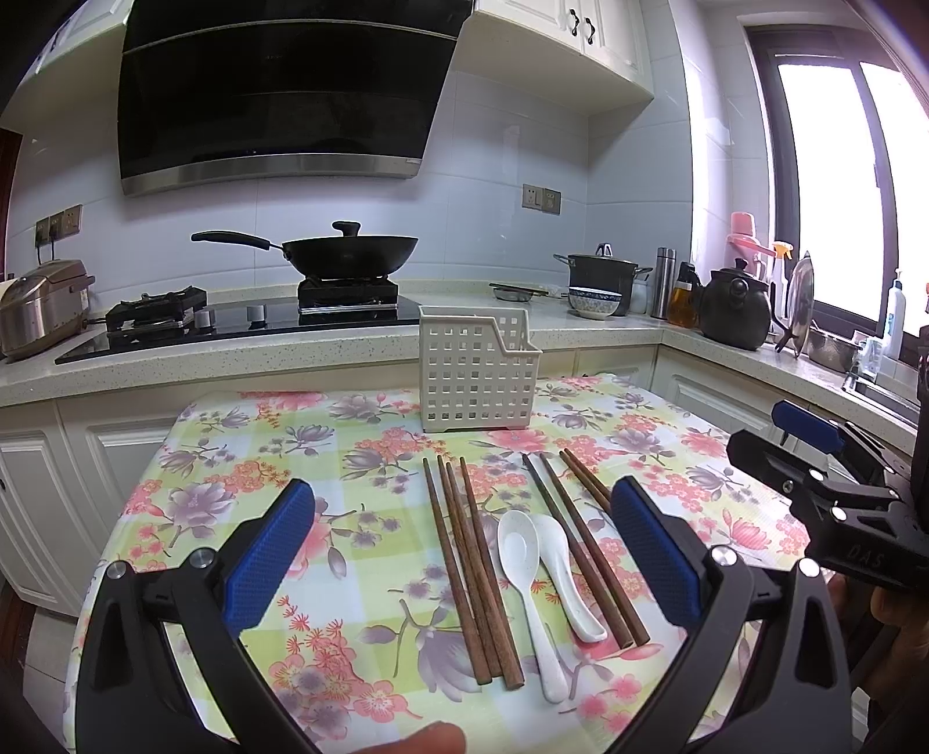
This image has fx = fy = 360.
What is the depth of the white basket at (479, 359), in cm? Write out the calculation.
Real span ≈ 14.4 cm
Opposite edges: (420, 369), (537, 369)
Span in the image = 537 - 420 = 117 px
Depth = focal length · real span / span in the image = 360 · 14.4 / 117 = 44.3 cm
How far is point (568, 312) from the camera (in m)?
0.902
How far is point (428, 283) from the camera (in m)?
1.136
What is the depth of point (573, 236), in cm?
130.9
